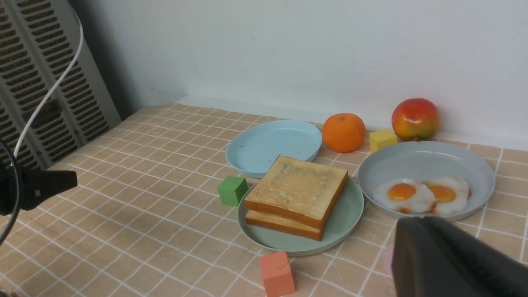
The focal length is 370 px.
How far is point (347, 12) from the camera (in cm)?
63.4
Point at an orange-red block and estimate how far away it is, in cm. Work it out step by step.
Position in the image: (277, 273)
Opposite edges: (262, 278), (291, 271)
Size in the image = sqrt((291 - 262)**2 + (278 - 271)**2) = 30 px
Actual size ~ 3.5 cm
Distance = focal length * actual size / size in the image = 370 * 3.5 / 30 = 43.2 cm
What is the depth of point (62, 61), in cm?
101.6
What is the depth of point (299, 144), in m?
0.712
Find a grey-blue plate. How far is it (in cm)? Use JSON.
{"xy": [425, 165], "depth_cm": 58.9}
